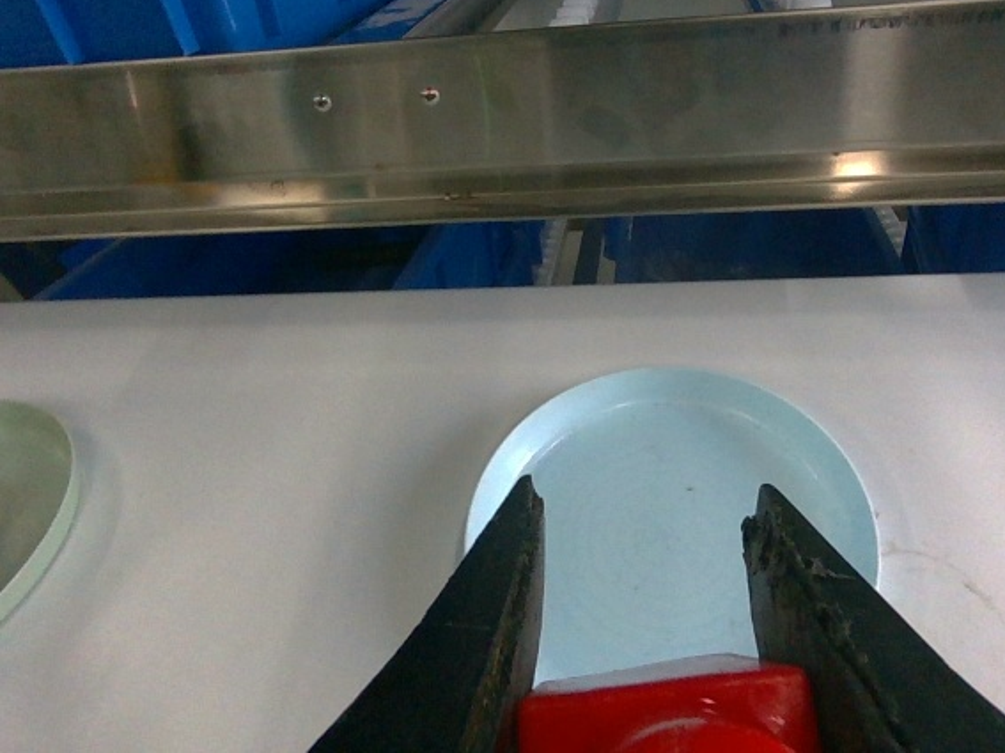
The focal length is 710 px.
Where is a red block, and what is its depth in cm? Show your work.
Pixel: (665, 709)
Edges: (520, 708), (812, 708)
Apparent size = 812 − 520 = 292 px
True size ≈ 3.1 cm
Depth = focal length × true size ÷ apparent size = 710 × 3.1 ÷ 292 = 7.5 cm
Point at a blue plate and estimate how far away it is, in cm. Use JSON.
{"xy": [683, 470], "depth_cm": 36.4}
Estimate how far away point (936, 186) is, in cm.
37.0
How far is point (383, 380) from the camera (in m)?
0.44
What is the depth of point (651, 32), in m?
0.33
